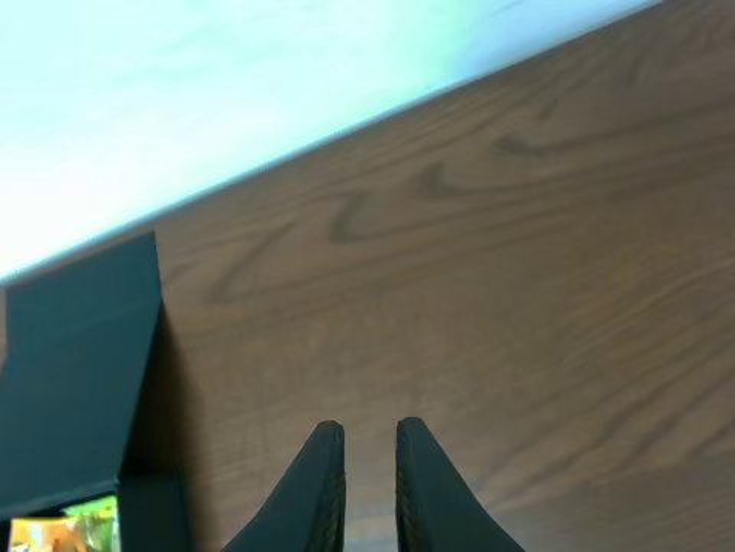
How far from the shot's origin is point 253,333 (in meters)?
0.464

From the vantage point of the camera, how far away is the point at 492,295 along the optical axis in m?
0.412

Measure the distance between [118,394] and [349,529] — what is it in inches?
8.98

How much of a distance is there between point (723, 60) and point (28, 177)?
61.9 centimetres

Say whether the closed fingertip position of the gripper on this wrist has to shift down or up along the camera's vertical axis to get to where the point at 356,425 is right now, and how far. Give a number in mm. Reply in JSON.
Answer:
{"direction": "down", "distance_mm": 91}

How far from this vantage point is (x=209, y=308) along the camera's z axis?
19.06 inches

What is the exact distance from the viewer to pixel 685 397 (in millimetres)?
357

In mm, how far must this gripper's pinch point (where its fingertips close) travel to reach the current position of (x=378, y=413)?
330

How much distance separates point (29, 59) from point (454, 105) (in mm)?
343

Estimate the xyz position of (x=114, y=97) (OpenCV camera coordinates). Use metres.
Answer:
(-0.208, -0.146, 0.402)

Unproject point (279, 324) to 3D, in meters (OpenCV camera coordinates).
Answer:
(-0.081, 0.045, 0.459)

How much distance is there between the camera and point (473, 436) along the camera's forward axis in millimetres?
390

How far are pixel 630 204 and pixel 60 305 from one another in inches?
22.49

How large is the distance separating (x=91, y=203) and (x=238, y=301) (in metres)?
0.197

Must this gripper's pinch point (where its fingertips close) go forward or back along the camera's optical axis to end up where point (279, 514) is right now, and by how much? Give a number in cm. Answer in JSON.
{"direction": "back", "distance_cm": 3.5}

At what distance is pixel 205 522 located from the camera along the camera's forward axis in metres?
0.432

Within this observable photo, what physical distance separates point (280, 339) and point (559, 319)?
0.789 feet

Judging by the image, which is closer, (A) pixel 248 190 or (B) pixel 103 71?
(B) pixel 103 71

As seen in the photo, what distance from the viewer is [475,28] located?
1.414 feet

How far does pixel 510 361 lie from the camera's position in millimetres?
395

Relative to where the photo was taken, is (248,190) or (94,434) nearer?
(94,434)

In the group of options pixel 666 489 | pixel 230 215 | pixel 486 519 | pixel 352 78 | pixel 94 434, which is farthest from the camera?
pixel 230 215

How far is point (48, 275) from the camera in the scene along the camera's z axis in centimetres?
55.5

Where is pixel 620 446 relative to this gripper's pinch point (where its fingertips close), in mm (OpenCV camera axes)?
(185, 89, 265)

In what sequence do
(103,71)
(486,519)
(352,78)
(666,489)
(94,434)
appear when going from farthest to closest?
(352,78), (94,434), (103,71), (666,489), (486,519)

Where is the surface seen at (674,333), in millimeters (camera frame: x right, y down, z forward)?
(228, 43, 368)

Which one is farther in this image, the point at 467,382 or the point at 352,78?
the point at 352,78
